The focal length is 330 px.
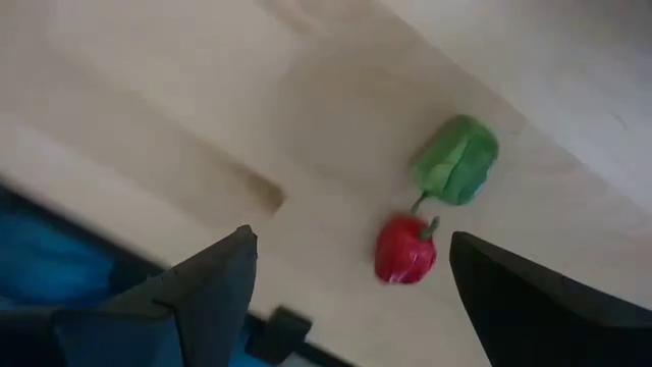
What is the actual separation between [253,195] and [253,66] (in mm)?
65

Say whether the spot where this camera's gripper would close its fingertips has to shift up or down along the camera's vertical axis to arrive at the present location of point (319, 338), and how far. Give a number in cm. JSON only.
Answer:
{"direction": "down", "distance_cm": 8.2}

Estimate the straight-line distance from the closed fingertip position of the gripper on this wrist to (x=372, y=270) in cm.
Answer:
8.2

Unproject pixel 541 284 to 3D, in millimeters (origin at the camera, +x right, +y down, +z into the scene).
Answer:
(46, 22, 71)

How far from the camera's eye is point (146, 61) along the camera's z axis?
0.484 feet

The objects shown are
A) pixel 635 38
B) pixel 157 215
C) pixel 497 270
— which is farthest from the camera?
pixel 157 215

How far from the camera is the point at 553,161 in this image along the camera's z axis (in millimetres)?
145

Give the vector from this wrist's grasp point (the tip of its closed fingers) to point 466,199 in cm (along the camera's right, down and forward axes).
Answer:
(4.6, -1.3, 2.8)

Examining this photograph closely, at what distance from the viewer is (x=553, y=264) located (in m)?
0.169

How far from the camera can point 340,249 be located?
0.181 metres

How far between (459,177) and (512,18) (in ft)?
0.204

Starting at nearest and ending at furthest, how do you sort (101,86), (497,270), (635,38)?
(497,270) < (635,38) < (101,86)

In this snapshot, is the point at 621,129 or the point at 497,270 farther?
the point at 621,129

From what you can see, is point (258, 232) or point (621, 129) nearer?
point (621, 129)

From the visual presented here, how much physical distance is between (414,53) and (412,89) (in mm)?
14

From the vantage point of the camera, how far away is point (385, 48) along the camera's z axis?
0.132 metres

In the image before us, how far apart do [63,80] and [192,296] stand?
0.506 ft

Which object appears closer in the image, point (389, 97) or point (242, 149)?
point (389, 97)

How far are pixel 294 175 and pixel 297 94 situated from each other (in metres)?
0.040

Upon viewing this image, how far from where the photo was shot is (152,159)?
0.563ft

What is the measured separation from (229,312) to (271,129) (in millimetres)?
92

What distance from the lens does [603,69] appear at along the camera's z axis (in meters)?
0.126

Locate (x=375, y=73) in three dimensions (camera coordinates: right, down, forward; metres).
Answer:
(0.019, -0.046, 0.137)

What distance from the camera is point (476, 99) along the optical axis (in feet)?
0.449

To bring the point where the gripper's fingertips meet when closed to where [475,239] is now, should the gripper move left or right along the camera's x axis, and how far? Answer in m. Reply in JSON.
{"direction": "right", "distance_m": 0.034}

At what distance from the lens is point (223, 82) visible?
147mm

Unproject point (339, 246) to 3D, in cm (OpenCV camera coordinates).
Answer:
(0.6, 3.3, 18.0)
